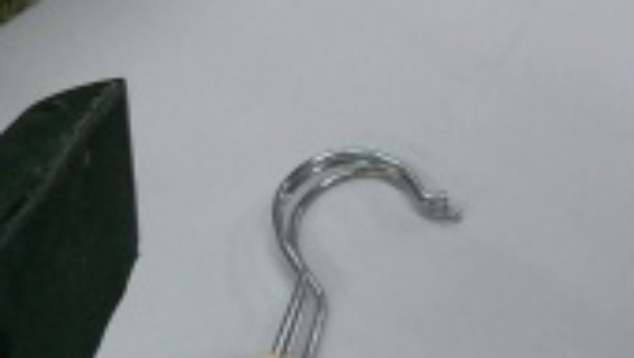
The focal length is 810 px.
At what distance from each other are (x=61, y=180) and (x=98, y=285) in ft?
0.05

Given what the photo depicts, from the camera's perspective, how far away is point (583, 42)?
0.958 ft

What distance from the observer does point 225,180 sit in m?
0.28

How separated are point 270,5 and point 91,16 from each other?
0.255 feet

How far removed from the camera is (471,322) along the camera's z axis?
0.23 metres

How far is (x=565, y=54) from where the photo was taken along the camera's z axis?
29.0 cm

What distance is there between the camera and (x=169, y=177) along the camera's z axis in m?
0.28

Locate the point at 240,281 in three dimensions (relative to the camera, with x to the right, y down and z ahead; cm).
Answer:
(-2.3, 3.0, 25.3)

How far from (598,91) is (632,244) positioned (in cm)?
6.2

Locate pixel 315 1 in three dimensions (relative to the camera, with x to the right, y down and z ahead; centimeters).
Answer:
(-0.1, -7.3, 32.8)

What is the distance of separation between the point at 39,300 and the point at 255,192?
19.6 centimetres

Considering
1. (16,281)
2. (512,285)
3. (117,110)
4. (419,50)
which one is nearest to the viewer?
(16,281)

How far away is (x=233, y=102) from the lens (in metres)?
0.30

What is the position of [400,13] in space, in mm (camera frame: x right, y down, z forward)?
(34, -66, 317)

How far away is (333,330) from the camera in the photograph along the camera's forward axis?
23.8 cm

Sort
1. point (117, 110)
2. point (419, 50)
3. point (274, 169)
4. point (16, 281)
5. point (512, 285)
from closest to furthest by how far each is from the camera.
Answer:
point (16, 281)
point (117, 110)
point (512, 285)
point (274, 169)
point (419, 50)

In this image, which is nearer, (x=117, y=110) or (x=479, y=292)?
(x=117, y=110)

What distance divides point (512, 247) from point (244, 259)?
0.08m

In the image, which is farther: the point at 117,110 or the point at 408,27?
the point at 408,27

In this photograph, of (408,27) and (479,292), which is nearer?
(479,292)

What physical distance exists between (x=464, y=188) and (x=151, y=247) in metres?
0.10

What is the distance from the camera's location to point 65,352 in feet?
0.27

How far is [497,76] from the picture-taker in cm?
28.8
